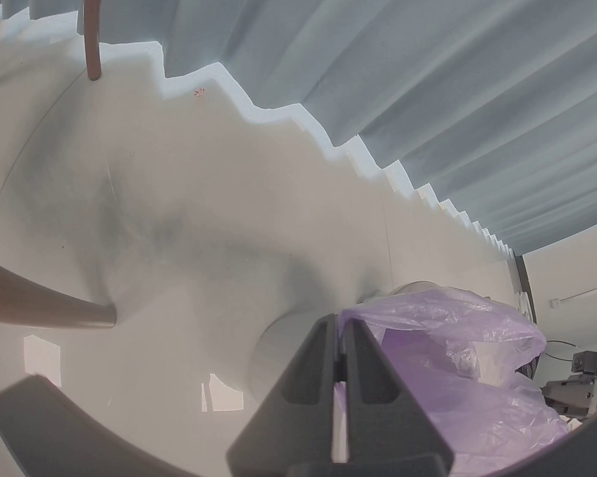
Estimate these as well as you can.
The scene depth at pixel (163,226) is 0.316 m.
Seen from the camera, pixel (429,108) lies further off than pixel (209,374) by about 0.123 m.
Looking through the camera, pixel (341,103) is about 0.439 m away.
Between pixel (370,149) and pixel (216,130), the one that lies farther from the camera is pixel (370,149).
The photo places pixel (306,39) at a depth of 0.319 m.
